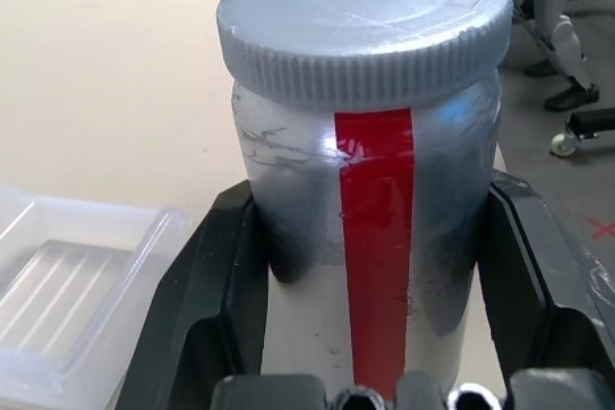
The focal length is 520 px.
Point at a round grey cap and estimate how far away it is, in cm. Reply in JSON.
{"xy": [371, 28], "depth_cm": 7.8}
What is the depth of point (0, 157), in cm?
34.8
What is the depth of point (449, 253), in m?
0.100
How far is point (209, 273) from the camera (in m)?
0.088
